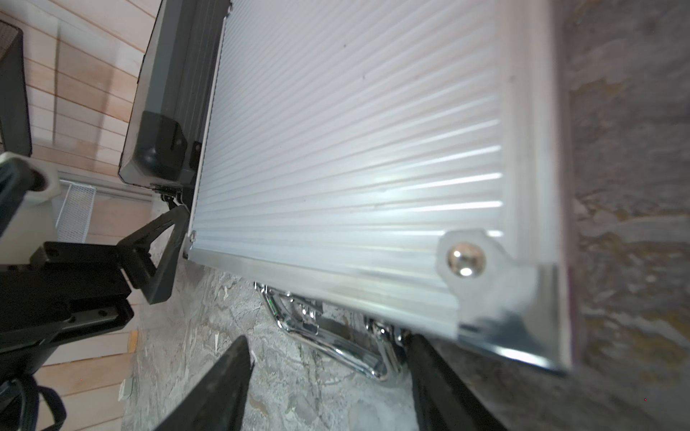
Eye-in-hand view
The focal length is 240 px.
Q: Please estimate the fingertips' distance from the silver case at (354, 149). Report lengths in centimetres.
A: 7.2 cm
